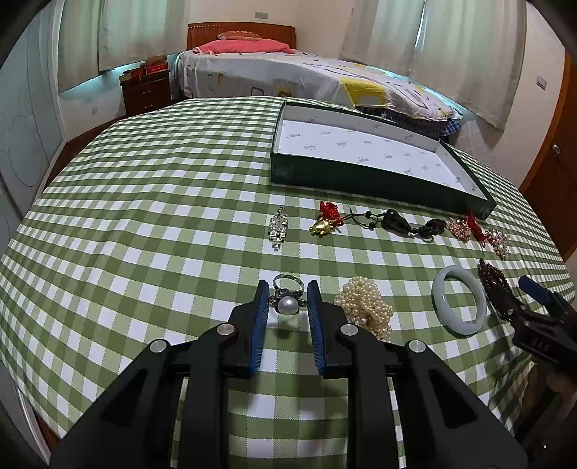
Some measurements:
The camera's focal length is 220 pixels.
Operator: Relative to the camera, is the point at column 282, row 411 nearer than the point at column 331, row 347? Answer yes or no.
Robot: No.
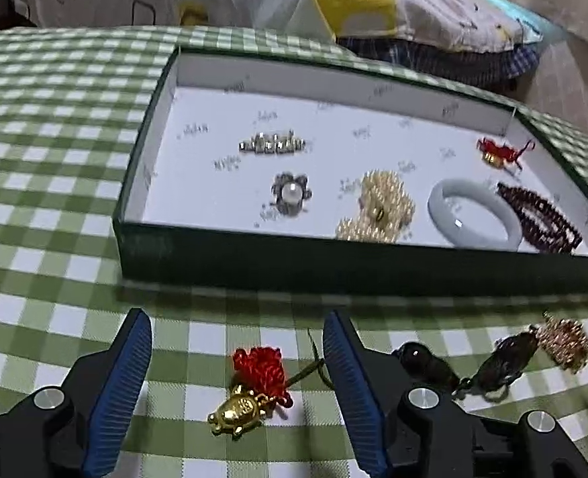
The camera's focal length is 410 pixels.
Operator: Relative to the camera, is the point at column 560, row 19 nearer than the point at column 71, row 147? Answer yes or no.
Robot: No.
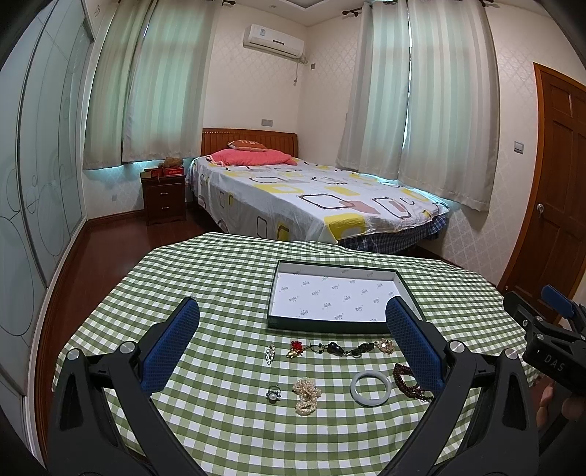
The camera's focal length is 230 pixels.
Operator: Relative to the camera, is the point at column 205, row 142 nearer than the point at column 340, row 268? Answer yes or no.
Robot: No.
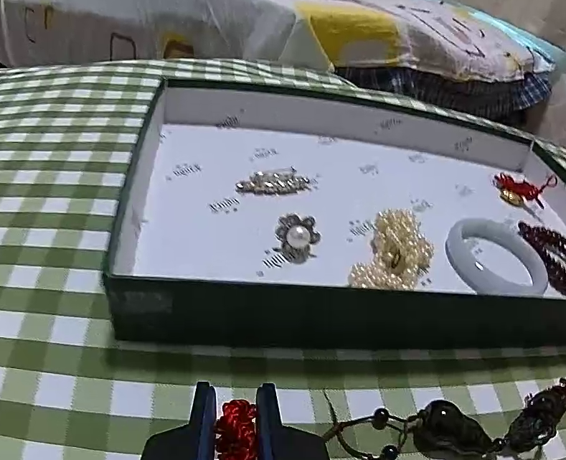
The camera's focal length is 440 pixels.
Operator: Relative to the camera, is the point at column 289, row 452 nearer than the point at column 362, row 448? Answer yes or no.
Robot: Yes.
